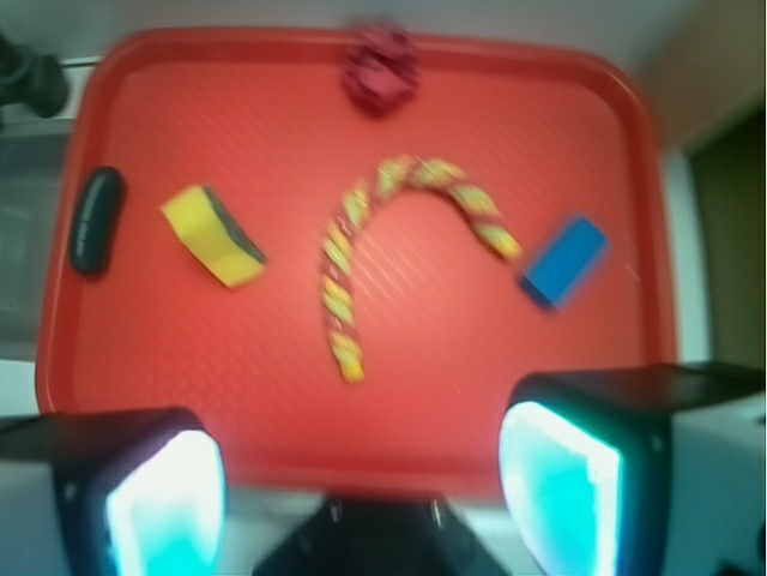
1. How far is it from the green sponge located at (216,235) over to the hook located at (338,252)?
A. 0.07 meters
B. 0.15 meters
A
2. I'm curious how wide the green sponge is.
0.03 meters
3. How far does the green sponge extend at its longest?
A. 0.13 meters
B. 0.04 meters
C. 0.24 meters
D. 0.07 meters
D
